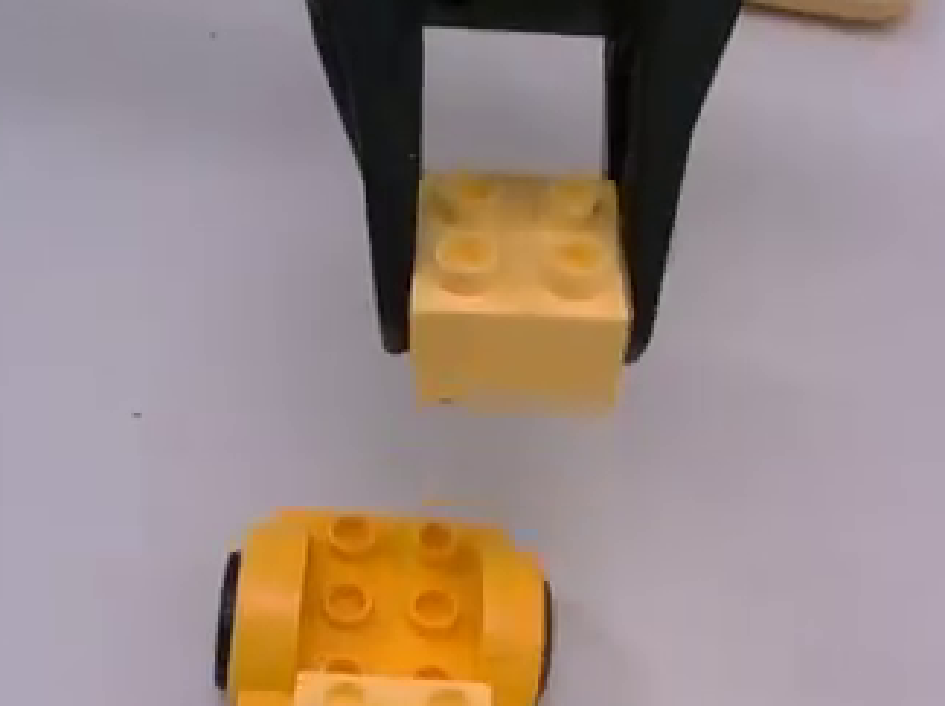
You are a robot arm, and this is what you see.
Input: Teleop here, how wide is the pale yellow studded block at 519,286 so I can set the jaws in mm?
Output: 31 millimeters.
